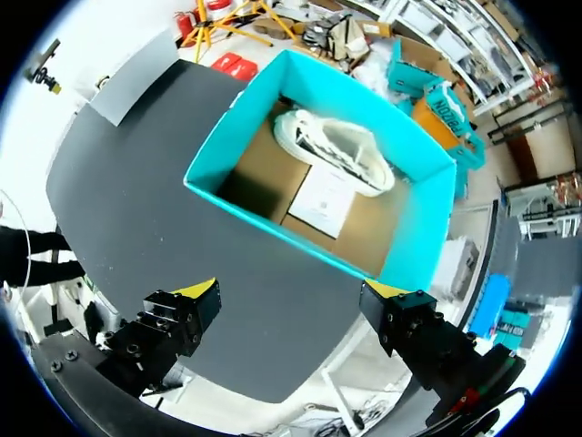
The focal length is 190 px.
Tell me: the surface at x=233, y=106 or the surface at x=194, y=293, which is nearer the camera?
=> the surface at x=194, y=293
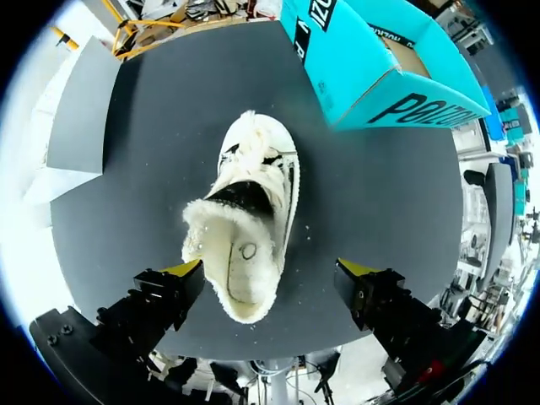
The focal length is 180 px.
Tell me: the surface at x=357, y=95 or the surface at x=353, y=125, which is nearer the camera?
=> the surface at x=357, y=95
